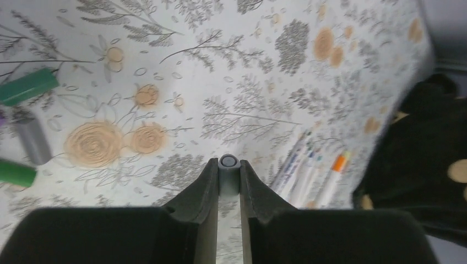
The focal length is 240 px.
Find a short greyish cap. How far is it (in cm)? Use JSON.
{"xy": [228, 176], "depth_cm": 13.0}
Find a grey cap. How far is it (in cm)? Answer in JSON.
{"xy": [33, 142], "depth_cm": 15.9}
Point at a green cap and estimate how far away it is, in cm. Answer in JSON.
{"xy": [27, 86], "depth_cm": 14.2}
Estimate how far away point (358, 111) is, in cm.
44.2
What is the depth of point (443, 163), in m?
0.460
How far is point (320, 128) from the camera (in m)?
0.379
